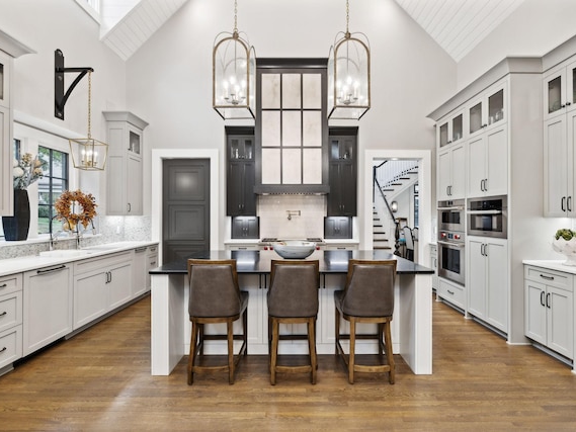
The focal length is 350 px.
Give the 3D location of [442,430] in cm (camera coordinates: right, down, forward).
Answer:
(94, 131, 212)

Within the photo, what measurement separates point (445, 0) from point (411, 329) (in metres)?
4.91

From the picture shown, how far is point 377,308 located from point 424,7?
17.2ft

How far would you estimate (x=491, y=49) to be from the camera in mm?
4995

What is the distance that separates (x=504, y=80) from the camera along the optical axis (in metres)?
3.60

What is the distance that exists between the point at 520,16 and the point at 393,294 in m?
4.15

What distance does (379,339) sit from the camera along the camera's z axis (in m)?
3.11

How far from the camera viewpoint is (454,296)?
480 centimetres

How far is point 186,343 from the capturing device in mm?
3307

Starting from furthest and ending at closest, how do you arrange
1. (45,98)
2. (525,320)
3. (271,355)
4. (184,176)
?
1. (184,176)
2. (45,98)
3. (525,320)
4. (271,355)

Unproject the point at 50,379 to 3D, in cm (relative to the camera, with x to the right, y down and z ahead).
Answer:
(-189, 131, 285)

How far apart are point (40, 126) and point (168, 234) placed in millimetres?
2510

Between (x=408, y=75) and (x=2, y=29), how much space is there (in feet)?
17.9

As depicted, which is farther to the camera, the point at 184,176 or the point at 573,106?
the point at 184,176

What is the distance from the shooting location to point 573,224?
135 inches

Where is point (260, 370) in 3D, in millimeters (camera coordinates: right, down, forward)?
(-226, 1291, 2941)

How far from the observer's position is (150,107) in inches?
239

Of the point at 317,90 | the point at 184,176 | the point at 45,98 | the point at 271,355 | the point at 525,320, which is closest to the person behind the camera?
the point at 271,355

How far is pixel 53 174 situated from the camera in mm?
4607

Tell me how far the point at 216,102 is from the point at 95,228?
11.3ft

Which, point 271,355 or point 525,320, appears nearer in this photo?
point 271,355

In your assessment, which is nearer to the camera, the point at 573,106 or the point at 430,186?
the point at 573,106

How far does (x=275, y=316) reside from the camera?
268cm
